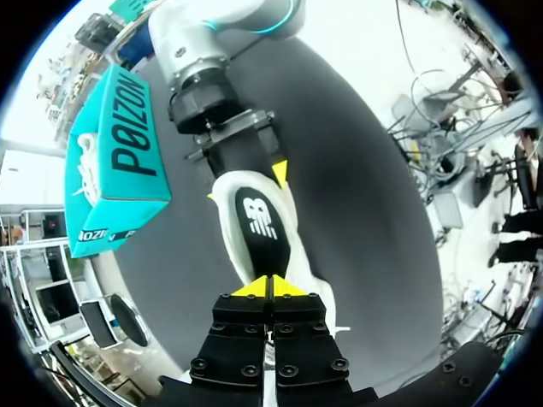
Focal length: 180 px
In terms of distance to the camera, between the spot at x=250, y=198 and the spot at x=311, y=98 the larger belongs to the spot at x=311, y=98.
The distance from the camera to the spot at x=235, y=163 comes out to 29 cm.
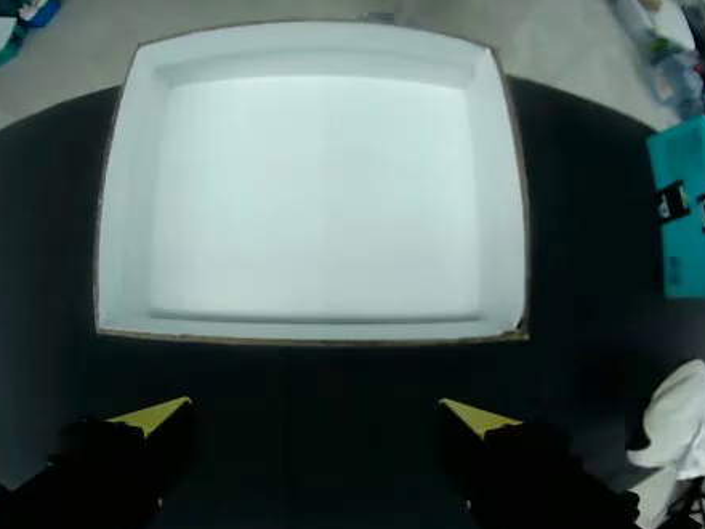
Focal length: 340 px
The distance from the camera to the spot at x=77, y=241 comes out to 32 cm.
